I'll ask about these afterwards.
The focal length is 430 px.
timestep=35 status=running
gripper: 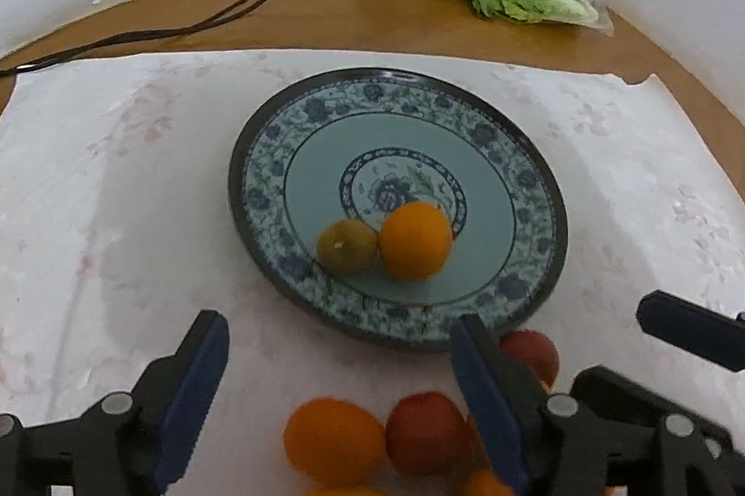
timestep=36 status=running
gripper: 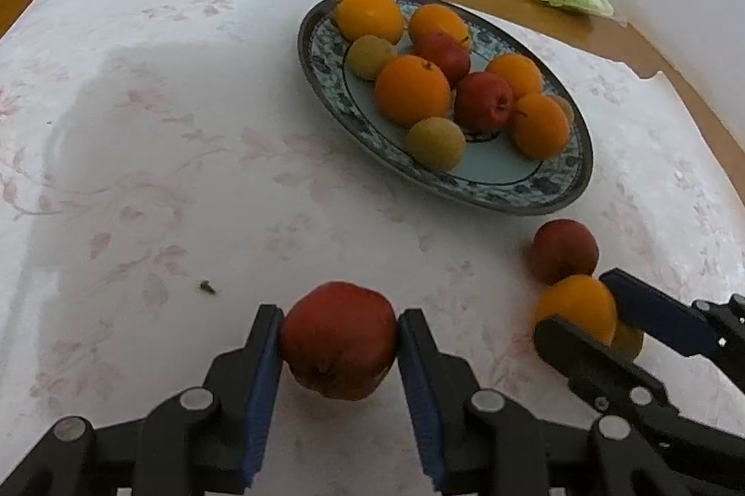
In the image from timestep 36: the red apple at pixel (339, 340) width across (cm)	3.0
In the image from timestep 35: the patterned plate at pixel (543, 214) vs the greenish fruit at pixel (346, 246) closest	greenish fruit
